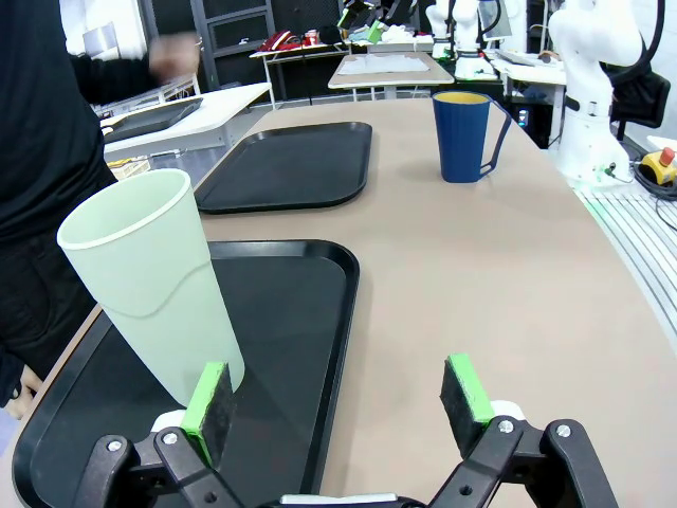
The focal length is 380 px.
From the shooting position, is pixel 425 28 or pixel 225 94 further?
pixel 425 28

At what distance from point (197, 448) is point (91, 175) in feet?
1.567

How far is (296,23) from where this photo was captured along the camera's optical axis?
400.5cm

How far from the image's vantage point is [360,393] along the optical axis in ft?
0.872

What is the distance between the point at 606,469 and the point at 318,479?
19.0 centimetres

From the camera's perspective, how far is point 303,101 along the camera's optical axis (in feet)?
14.219

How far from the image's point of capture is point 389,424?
0.242 meters

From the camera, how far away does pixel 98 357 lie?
313mm

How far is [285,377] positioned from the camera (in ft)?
0.923

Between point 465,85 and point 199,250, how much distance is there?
5.951ft

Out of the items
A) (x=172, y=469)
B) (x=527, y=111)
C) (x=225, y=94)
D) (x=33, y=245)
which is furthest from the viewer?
(x=527, y=111)

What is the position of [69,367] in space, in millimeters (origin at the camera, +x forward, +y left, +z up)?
(300, 263, -104)

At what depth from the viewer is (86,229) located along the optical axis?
19.7 centimetres

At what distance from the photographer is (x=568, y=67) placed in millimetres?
665

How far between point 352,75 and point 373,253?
5.568 ft

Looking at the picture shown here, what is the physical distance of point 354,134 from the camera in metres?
0.714

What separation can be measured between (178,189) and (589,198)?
32.25 inches

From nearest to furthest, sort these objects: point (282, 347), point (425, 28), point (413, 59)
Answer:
point (282, 347) → point (413, 59) → point (425, 28)

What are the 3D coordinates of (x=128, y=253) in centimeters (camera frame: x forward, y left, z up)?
(16.6, 10.1, 0.4)

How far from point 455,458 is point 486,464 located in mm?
161

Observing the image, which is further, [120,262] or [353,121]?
[353,121]

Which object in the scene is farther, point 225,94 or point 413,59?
point 413,59

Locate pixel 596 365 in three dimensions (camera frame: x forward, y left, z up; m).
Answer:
(0.249, -0.206, -0.083)
